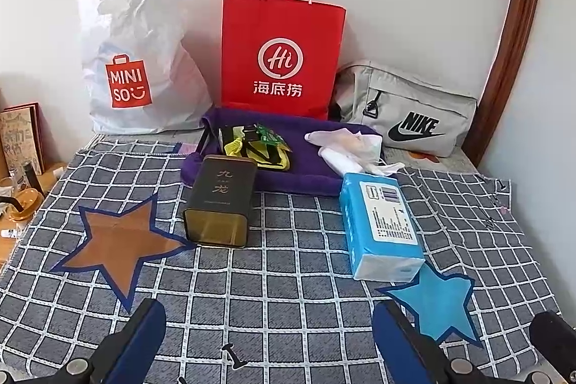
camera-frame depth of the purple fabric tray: 46.6 centimetres.
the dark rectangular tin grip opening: 7.8 centimetres.
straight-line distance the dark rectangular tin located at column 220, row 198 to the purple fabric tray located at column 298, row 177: 14.4 centimetres.
